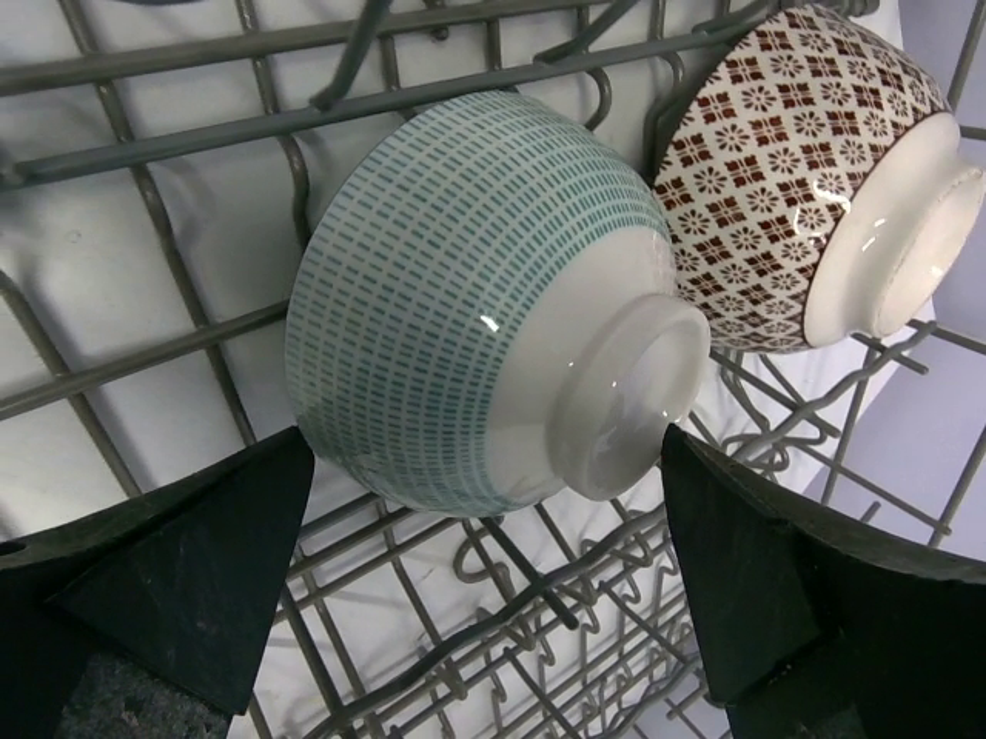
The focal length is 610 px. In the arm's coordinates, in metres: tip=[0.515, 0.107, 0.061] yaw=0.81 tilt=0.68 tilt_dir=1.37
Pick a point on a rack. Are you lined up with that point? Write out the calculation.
Rack: pixel (490, 668)
Going straight down, the gripper lands at: (483, 441)
Gap right in the image ~ 0.025 m
Gap up in the image ~ -0.168 m
Image right, in the arm's axes = (cos(yaw), sin(yaw)) = (cos(0.81), sin(0.81)) = (0.689, 0.724)
Image up, in the arm's axes = (-sin(yaw), cos(yaw)) = (-0.724, 0.689)
Move = gap right * image right + gap up * image up = 0.025 * (0.689, 0.724) + (-0.168) * (-0.724, 0.689) = (0.139, -0.098) m
Goal = tip + move = (0.515, 0.107) + (0.139, -0.098) = (0.654, 0.009) m
Distance to move = sqrt(0.139**2 + (-0.098)**2) = 0.170 m
Lined up (within 0.02 m)? 0.170 >= 0.02, so no
